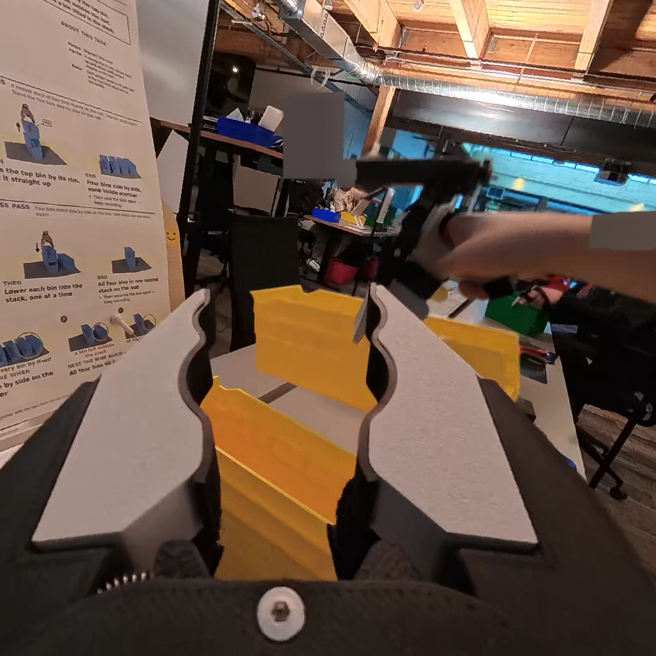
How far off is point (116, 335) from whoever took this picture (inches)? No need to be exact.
The camera is 17in from point (116, 335).
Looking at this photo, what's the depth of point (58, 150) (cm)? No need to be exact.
It's about 36cm away.
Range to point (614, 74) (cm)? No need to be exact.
Estimated at 493cm.
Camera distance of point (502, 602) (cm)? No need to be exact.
I'd say 6cm.
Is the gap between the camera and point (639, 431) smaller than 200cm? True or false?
false
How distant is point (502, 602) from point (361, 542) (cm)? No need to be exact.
About 31cm, straight-line.
